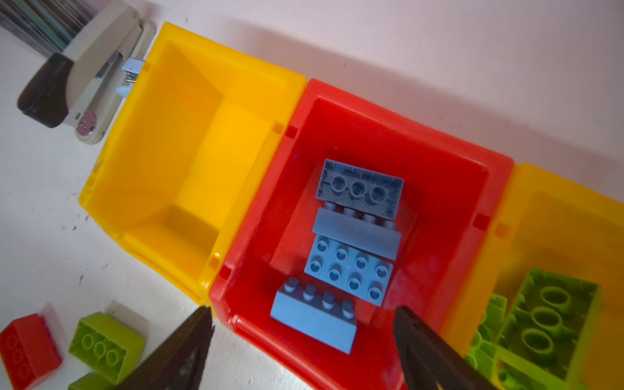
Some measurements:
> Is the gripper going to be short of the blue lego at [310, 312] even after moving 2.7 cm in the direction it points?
Yes.
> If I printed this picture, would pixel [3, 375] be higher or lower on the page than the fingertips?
Lower.
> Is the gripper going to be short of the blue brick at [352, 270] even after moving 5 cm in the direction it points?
Yes.
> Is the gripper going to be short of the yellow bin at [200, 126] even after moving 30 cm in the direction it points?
No.
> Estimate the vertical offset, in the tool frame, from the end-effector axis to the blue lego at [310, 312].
5.7 cm down.
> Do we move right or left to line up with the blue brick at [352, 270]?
Right.
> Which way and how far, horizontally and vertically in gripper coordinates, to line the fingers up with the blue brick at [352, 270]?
4.2 cm to the right / 3.9 cm down.
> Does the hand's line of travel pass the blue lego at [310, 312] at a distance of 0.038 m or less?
No.
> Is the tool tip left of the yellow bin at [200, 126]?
No.
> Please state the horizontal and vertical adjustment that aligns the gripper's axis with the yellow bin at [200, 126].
9.9 cm to the left / 4.4 cm up.
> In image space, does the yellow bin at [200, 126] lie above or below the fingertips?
Above.
